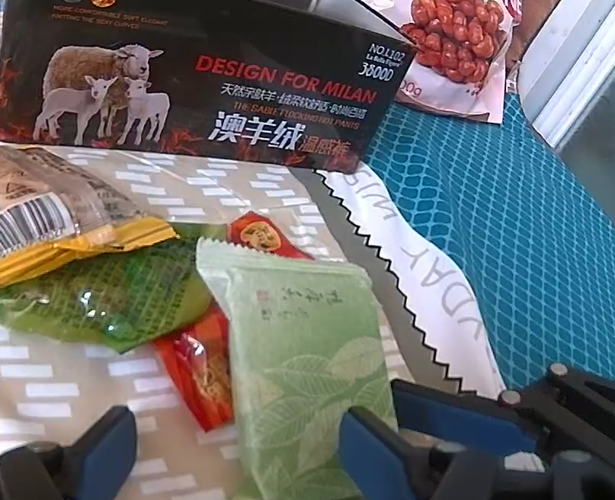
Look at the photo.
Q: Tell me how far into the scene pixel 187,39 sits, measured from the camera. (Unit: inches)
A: 8.9in.
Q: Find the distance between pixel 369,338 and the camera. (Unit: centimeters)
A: 18.0cm.
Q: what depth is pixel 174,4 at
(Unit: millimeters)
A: 212mm.
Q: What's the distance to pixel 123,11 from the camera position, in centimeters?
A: 20.4cm.
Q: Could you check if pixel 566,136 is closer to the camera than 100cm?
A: Yep.
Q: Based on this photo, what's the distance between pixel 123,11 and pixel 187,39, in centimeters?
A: 3.1cm.
